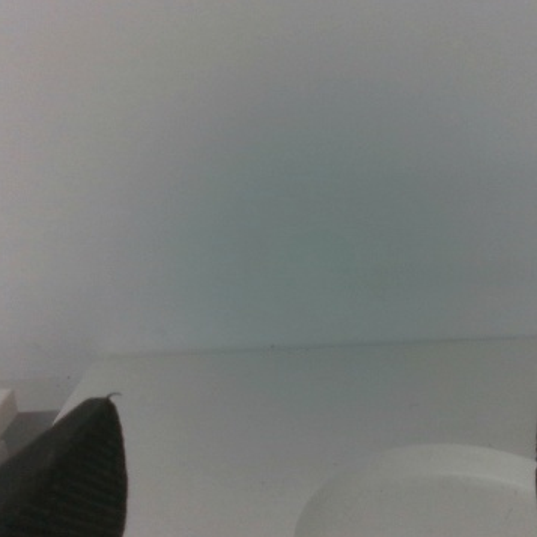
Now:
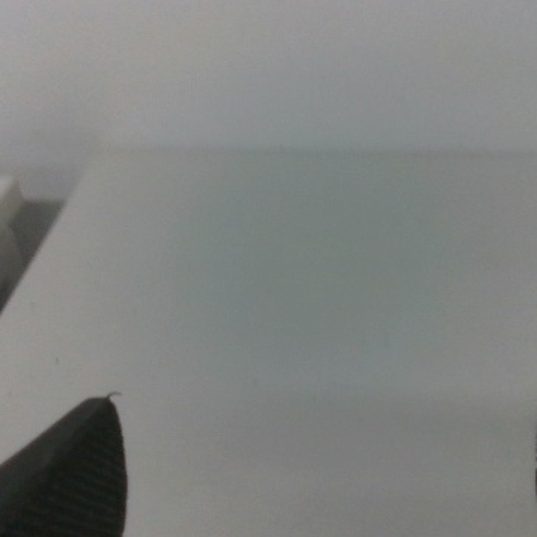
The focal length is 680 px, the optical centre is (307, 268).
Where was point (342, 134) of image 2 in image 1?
[326, 329]
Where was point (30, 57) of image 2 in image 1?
[36, 277]
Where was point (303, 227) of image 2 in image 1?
[293, 417]
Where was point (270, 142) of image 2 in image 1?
[259, 340]
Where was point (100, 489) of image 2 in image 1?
on the gripper
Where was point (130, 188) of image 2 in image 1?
[125, 391]
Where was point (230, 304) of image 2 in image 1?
[224, 496]
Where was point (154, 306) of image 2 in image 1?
[147, 503]
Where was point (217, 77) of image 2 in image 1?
[208, 284]
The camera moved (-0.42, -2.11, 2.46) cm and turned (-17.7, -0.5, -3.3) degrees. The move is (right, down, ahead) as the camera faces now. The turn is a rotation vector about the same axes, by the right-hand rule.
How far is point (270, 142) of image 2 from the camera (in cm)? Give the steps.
Match in image 1: (259, 340)
Lens distortion: small
Without the rotation = (259, 340) rotated by (17.7, 0.5, 3.3) degrees = (266, 125)
Disparity in y = 125 - 142 = -17 px
Pixels from centre = 125 - 268 = -143 px
Depth = (focal length * move down - pixels from centre * move ahead) / disparity = (680 * (-2.11) - (-143) * 2.46) / (-17) = (-1434.8 - (-351.78)) / (-17) = -1083.02 / (-17) = 63.7 cm
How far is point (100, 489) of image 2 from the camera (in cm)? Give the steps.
Match in image 1: it moves with the camera, so can't triangulate
Estimated depth ~ 10.7 cm
